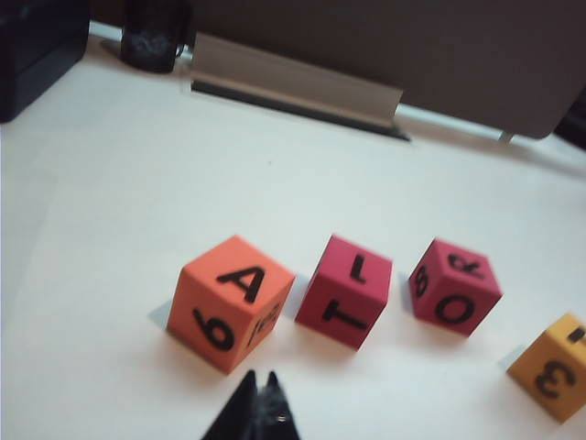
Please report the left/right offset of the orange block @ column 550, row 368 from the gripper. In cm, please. Right: 19.1 centimeters
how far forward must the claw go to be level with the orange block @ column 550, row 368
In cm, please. 15.2 centimeters
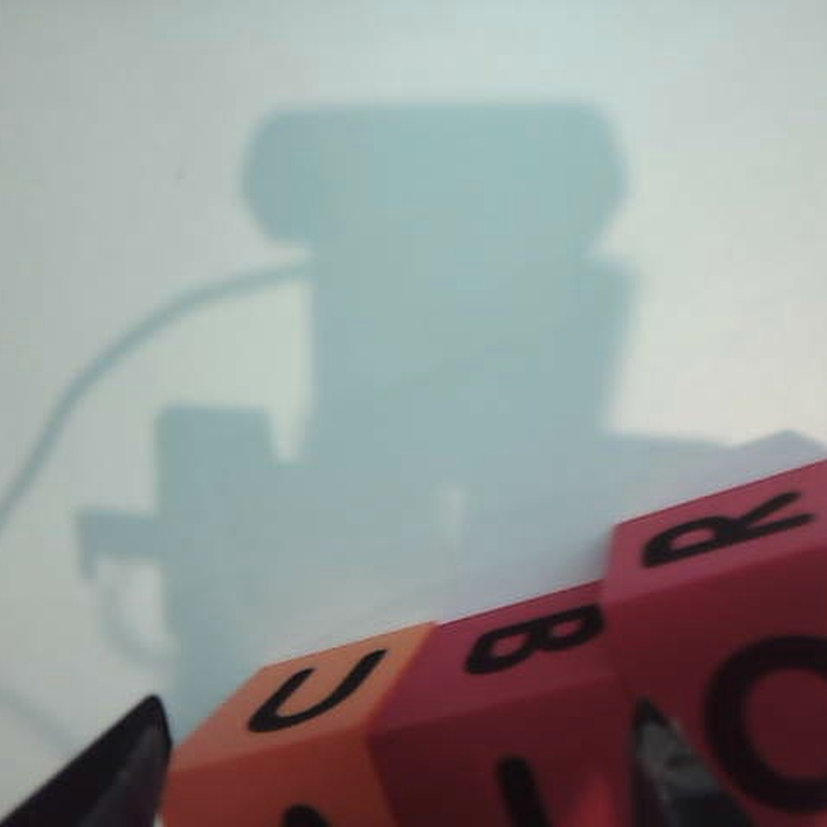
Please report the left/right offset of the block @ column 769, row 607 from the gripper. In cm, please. Right: 5.7 centimeters
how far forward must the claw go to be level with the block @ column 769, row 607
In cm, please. 3.2 centimeters
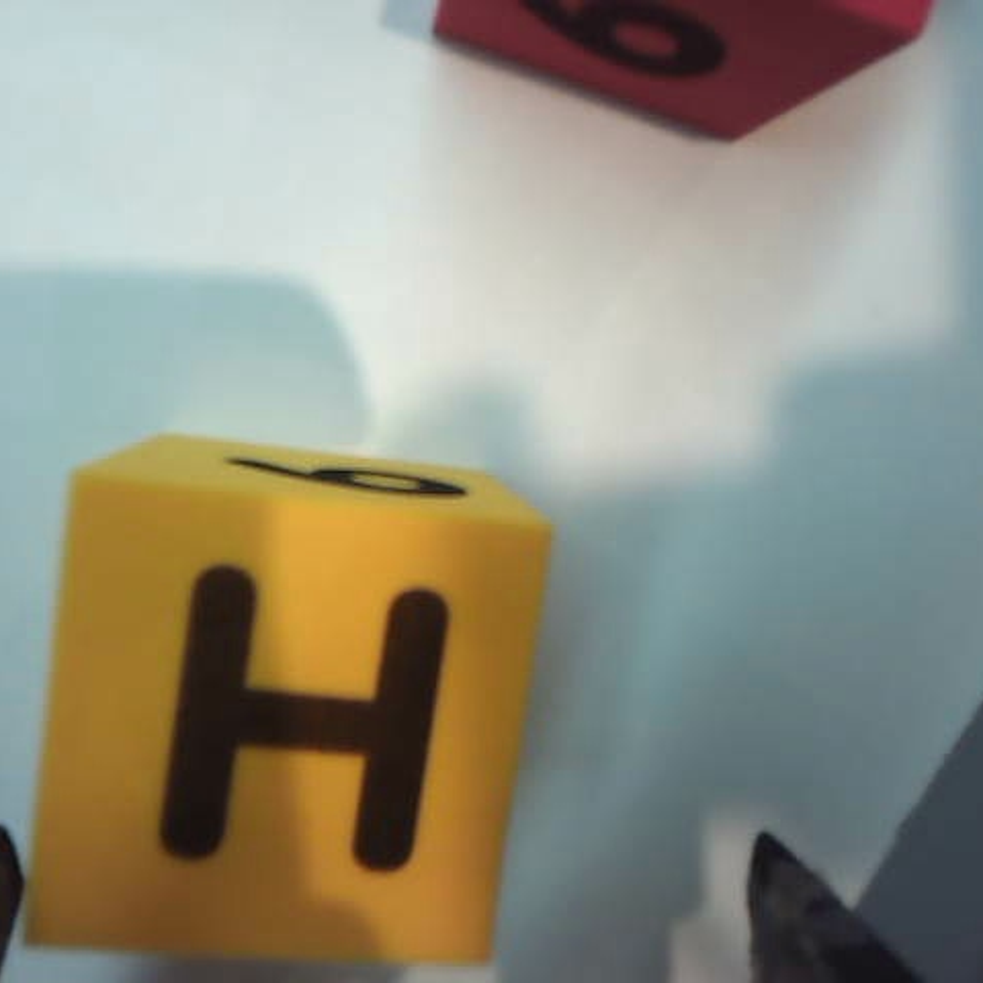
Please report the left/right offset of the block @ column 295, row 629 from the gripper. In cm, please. Left: 1.0 centimeters
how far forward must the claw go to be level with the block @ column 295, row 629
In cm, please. 1.7 centimeters
